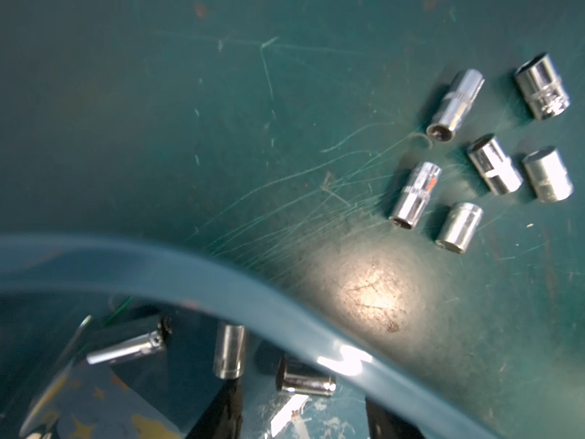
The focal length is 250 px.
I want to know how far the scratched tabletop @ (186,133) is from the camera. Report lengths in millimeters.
Around 87 millimetres.
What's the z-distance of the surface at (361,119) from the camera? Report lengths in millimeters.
The surface at (361,119) sits about 99 millimetres away.
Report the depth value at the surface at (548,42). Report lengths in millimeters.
Roughly 114 millimetres from the viewpoint.
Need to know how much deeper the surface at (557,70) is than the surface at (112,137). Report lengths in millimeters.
33 millimetres more distance.
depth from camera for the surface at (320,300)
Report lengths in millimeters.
The surface at (320,300) sits about 101 millimetres away.
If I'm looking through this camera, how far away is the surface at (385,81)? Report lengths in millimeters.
It's 100 millimetres away.
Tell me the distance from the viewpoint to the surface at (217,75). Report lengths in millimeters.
About 88 millimetres from the camera.
